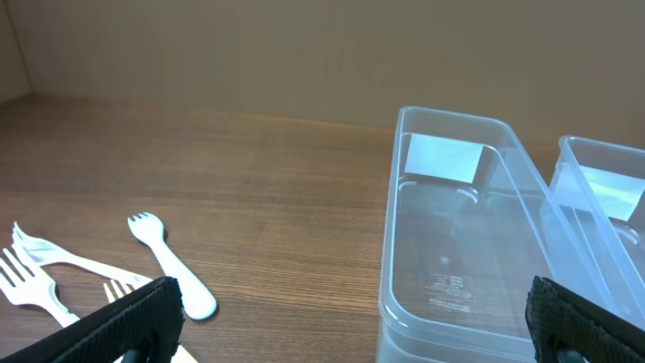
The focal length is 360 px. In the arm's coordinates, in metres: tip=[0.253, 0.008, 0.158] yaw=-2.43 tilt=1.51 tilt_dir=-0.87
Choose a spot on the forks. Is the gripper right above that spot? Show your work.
Forks: at (168, 265)
Spot straight below the gripper: below the picture
Gap right in the picture ~ -0.144 m
Gap up in the picture ~ 0.161 m
Picture right, in the arm's axes = (cos(yaw), sin(yaw)) = (cos(-2.43), sin(-2.43)) = (-0.757, -0.653)
Picture up, in the arm's axes = (-sin(yaw), cos(yaw)) = (0.653, -0.757)
Move = gap right * picture right + gap up * picture up = -0.144 * (-0.757, -0.653) + 0.161 * (0.653, -0.757) = (0.214, -0.028) m
Goal = tip + move = (0.253, 0.008) + (0.214, -0.028) = (0.467, -0.020) m
Distance to move = sqrt(0.214**2 + (-0.028)**2) = 0.216 m
Lined up (within 0.02 m)? 0.216 >= 0.02, so no
